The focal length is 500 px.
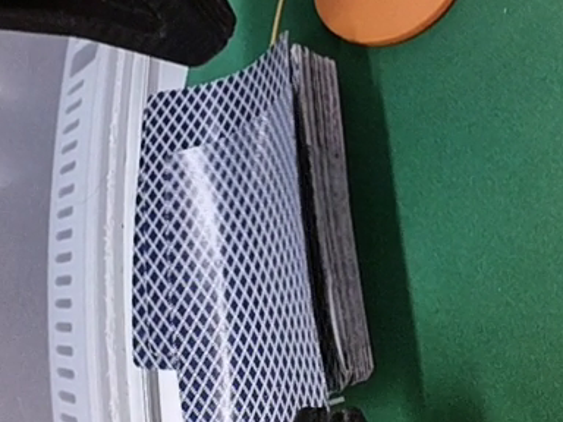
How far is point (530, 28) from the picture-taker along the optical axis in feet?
0.347

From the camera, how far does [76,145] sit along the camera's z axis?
0.762ft

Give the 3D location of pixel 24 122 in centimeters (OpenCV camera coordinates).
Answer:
(-16.4, -5.3, 28.5)

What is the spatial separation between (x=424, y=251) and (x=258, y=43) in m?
0.091

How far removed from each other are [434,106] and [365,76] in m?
0.023

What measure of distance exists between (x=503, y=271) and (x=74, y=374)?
0.619ft

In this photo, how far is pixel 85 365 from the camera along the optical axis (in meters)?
0.203

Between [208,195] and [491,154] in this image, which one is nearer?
[491,154]

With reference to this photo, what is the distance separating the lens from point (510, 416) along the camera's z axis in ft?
0.321

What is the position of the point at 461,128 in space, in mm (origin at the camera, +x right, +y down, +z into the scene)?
(44, -20, 115)

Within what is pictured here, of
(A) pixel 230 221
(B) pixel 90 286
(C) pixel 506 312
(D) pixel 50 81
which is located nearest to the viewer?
(C) pixel 506 312

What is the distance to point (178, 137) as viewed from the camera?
0.487 ft

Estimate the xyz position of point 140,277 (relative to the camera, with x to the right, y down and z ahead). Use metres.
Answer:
(-0.042, 0.020, 0.145)

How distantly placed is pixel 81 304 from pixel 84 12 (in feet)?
0.467

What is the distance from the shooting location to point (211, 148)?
0.140m

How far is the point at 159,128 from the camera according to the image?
6.05 inches

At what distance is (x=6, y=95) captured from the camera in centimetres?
32.1

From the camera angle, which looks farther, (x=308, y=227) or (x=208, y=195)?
(x=208, y=195)

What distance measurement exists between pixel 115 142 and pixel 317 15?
10.9 cm

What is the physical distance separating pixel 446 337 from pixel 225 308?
5.6 centimetres

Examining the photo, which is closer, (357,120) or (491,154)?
(491,154)

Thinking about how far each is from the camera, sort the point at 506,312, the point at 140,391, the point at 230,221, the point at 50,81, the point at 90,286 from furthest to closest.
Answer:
the point at 50,81 > the point at 90,286 > the point at 140,391 > the point at 230,221 > the point at 506,312

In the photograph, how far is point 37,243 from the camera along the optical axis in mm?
246
